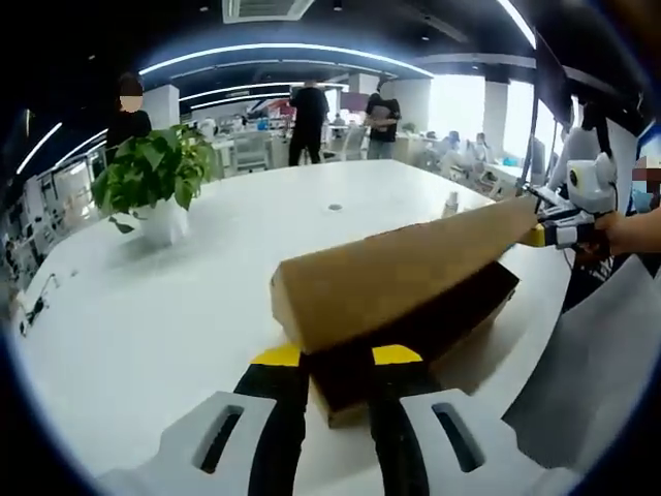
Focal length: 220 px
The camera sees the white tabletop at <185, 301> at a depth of 0.3 metres.
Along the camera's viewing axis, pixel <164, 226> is 0.4 metres out.
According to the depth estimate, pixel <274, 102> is 5.0 metres from the camera.
